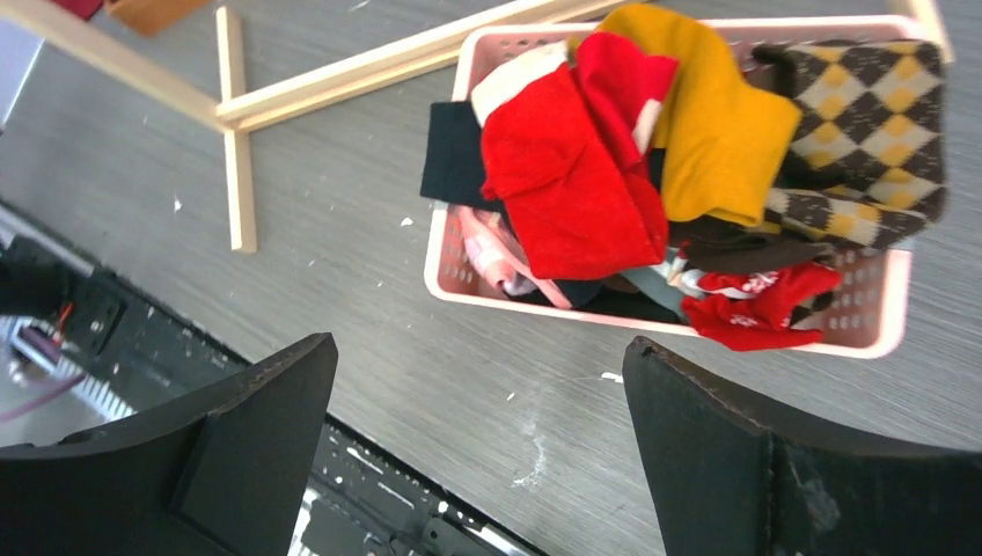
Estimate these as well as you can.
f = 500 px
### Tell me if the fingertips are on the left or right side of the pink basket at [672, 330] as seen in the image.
left

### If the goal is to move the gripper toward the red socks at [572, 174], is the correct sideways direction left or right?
right

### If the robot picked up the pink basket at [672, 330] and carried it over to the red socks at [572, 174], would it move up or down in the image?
up

